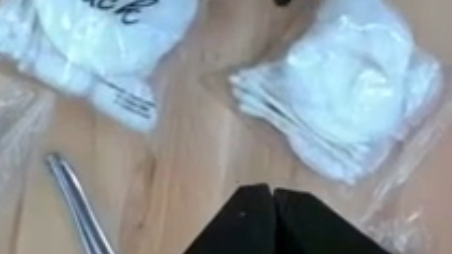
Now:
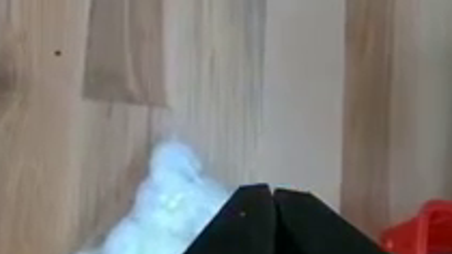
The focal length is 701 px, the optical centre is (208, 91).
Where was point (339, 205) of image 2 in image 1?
out of view
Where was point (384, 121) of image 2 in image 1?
out of view
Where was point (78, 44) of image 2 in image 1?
out of view
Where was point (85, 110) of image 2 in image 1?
out of view
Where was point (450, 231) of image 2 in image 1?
out of view
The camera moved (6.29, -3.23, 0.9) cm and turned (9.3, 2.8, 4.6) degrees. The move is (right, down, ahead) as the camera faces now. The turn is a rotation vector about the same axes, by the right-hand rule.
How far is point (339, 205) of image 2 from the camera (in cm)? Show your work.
Same point in image 1: out of view, so can't triangulate
Depth by eye: about 34.9 cm
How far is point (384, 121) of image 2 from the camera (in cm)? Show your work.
Same point in image 1: out of view, so can't triangulate
Depth by eye: about 36.3 cm
